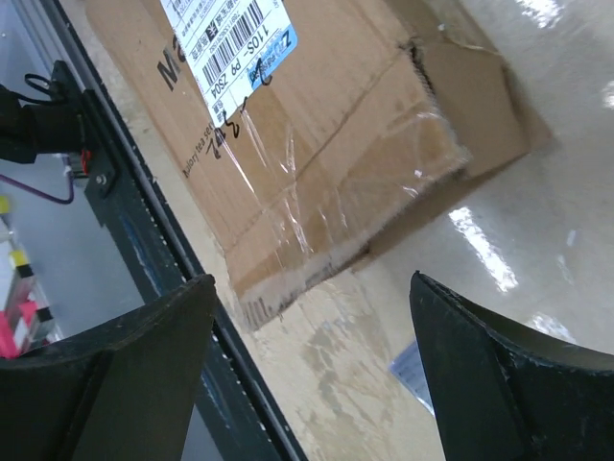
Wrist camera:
From the camera's view, does the box at pixel <333, 148> sit to the right or to the left of the white label at pixel <235, 40>? right
Relative to where the box at pixel <333, 148> is in the frame, is the white label at pixel <235, 40> up or down? up
Quick check: if the gripper pushes 7 cm straight ahead, do the fingertips stop short of the box at pixel <333, 148>? no
